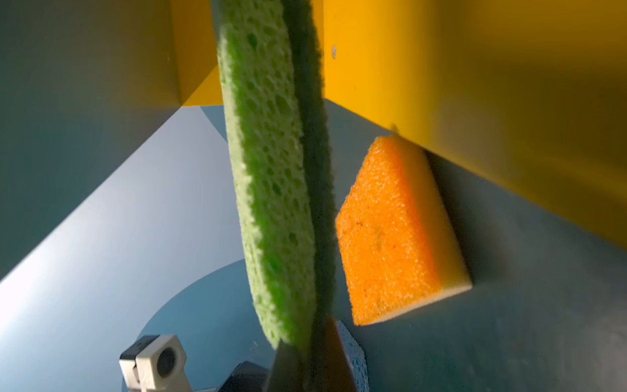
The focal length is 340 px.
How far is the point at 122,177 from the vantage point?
1.959 feet

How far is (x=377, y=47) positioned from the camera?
6.92 inches

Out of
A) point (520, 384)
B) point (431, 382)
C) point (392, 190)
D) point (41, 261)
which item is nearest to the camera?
point (520, 384)

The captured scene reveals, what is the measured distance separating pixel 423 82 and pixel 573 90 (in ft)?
0.225

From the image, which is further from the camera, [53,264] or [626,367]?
[53,264]

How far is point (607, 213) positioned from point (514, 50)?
0.044m

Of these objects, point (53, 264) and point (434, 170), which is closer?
point (434, 170)

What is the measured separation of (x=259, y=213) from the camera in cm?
8.1

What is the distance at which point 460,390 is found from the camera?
165mm

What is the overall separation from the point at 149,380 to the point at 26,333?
60.5 centimetres

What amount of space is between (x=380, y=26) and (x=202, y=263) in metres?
0.631

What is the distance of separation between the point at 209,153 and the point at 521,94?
0.576m

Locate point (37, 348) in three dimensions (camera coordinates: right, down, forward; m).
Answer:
(-0.557, 0.282, 0.708)

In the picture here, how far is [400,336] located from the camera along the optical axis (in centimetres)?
22.4

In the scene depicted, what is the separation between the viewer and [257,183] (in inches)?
3.17

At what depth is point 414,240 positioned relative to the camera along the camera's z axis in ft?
0.486

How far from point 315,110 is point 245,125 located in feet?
0.059

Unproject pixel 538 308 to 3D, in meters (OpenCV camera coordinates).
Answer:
(0.069, 0.031, 0.114)

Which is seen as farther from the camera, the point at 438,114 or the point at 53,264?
the point at 53,264

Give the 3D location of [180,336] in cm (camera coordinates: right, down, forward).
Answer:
(-28.8, 27.6, 76.6)

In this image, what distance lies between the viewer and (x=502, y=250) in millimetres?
125

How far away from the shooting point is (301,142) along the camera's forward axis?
0.271ft

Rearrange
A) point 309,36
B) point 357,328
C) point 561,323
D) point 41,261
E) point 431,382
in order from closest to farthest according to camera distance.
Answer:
point 309,36, point 561,323, point 431,382, point 357,328, point 41,261
